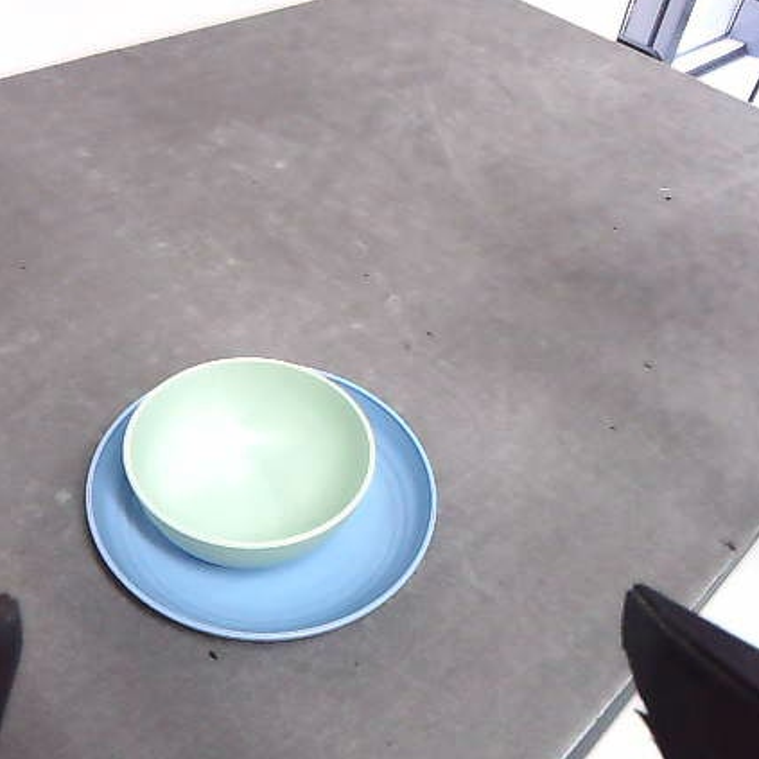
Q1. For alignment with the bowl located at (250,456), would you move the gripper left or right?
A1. Left

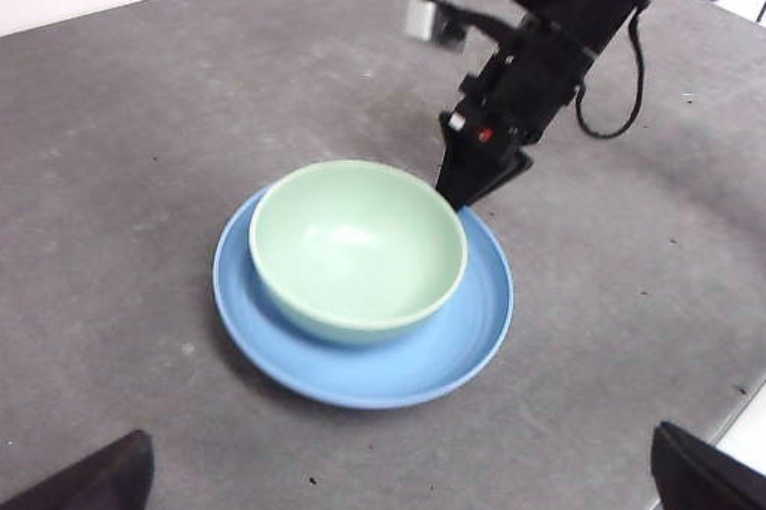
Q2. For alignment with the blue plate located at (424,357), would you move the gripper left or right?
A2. Right

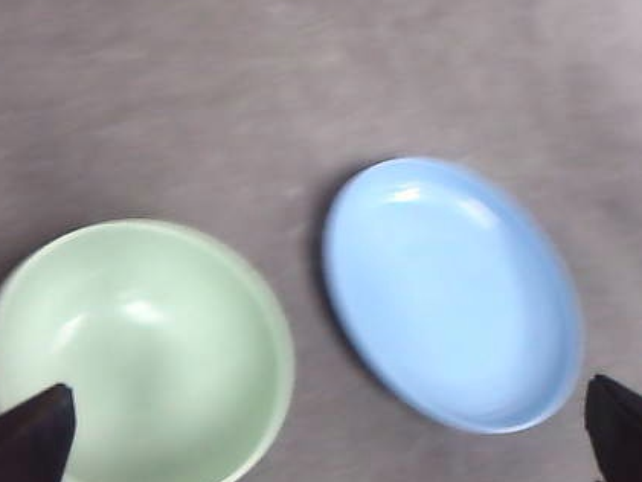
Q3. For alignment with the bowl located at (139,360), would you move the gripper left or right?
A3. Left

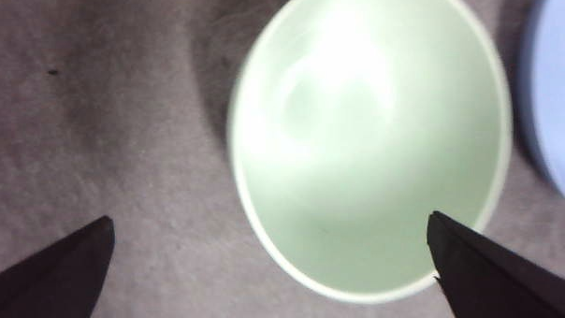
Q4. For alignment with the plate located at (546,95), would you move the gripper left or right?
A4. Right

